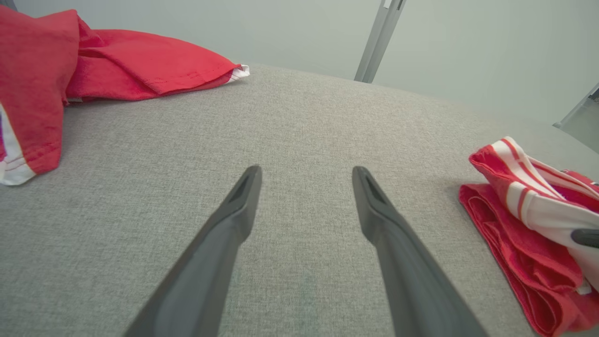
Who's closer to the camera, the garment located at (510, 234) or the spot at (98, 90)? That would be the garment located at (510, 234).
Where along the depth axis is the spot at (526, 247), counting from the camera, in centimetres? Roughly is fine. 17 cm, roughly.
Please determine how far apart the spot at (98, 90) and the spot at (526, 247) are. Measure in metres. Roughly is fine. Best guess: 0.39 m.
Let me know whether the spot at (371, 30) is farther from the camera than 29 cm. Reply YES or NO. YES
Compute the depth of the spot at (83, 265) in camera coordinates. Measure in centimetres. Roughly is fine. The spot at (83, 265) sits about 13 cm away.
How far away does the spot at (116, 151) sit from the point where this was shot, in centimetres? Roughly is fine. The depth is 18 cm.
